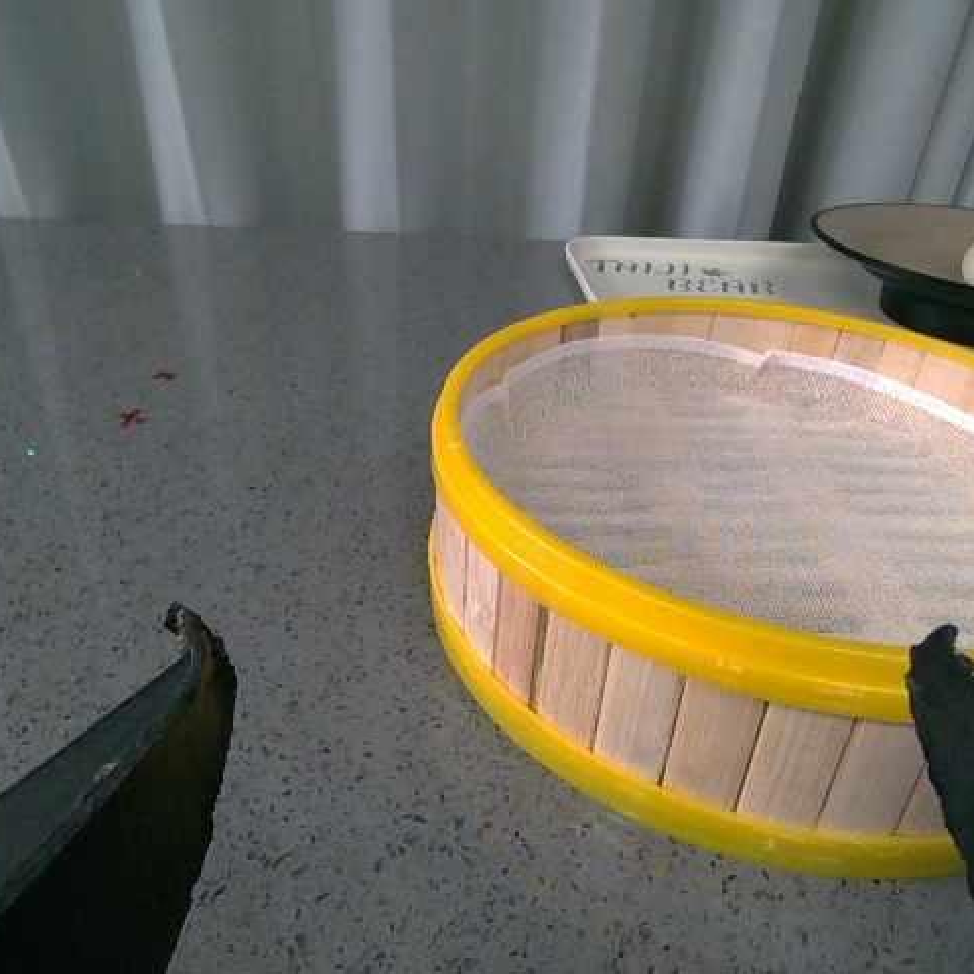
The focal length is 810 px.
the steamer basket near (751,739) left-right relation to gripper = Right.
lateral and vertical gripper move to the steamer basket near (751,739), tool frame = 4.8 centimetres right / 6.5 centimetres down.
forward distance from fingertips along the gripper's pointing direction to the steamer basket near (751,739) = 4.9 centimetres.
